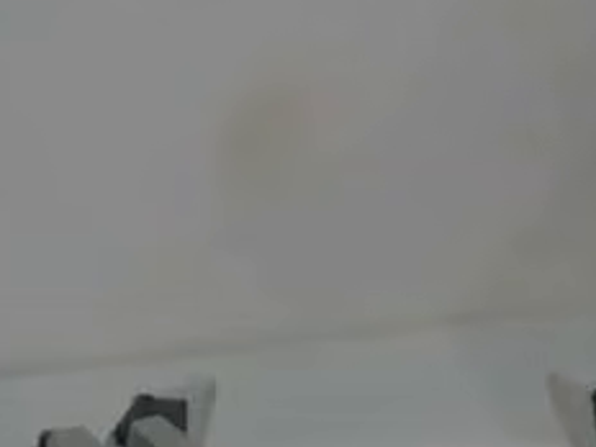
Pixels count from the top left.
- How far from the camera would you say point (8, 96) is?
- 533 mm
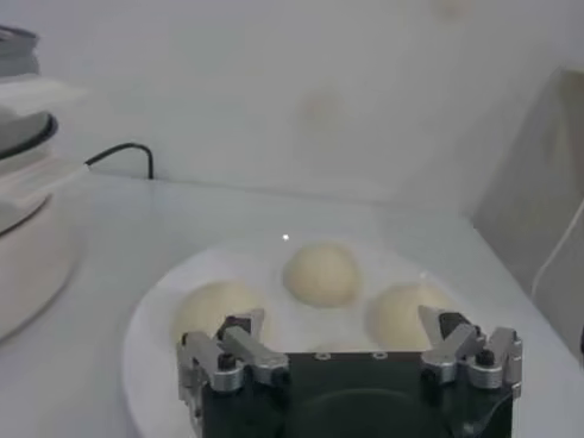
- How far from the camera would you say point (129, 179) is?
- 660 mm
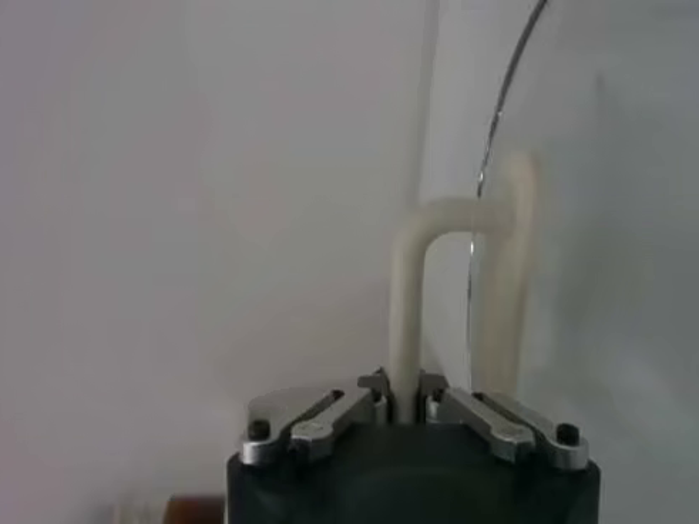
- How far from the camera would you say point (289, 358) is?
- 577 mm
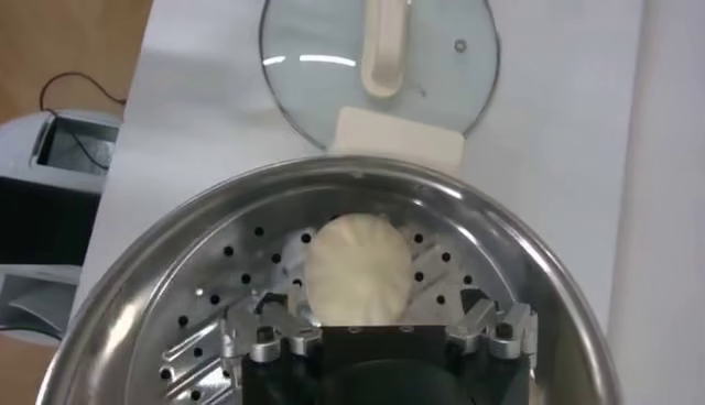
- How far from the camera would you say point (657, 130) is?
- 426 mm
